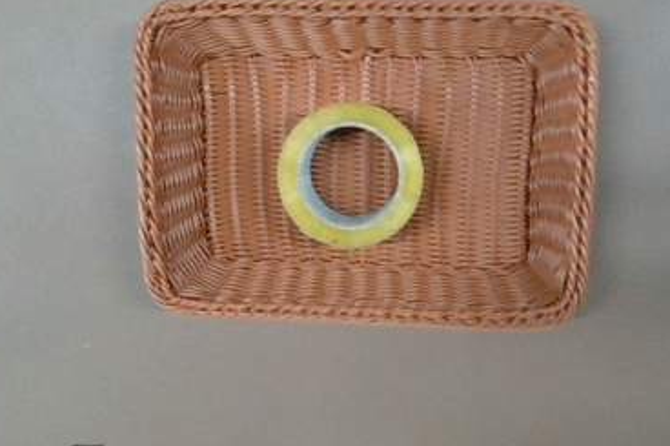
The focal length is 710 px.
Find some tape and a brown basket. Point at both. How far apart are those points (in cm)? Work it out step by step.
Tape: at (324, 224), depth ≈ 56.1 cm
Brown basket: at (490, 79), depth ≈ 57.3 cm
Difference in the image plane ≈ 17.9 cm
Depth difference = 57.3 - 56.1 = 1.2 cm
Total distance = sqrt(difference in the image plane^2 + depth difference^2) = sqrt(17.9^2 + 1.2^2) = 17.9 cm
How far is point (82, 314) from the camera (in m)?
0.63
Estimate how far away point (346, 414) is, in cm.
62.7
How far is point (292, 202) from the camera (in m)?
0.56
